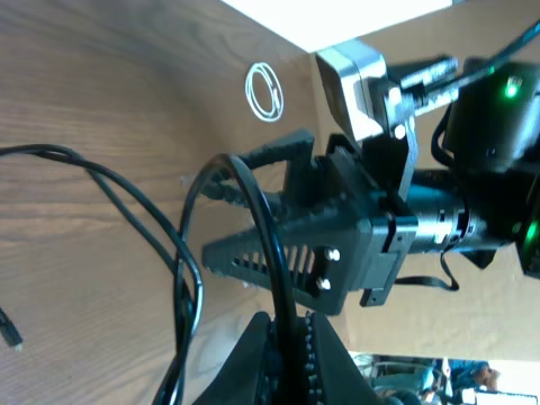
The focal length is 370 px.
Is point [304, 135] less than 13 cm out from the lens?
No
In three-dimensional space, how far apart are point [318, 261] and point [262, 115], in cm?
57.4 cm
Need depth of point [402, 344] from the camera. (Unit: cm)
92.9 cm
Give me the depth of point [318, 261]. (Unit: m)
0.183 m
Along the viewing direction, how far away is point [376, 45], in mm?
876 mm
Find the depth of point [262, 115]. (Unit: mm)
720 mm
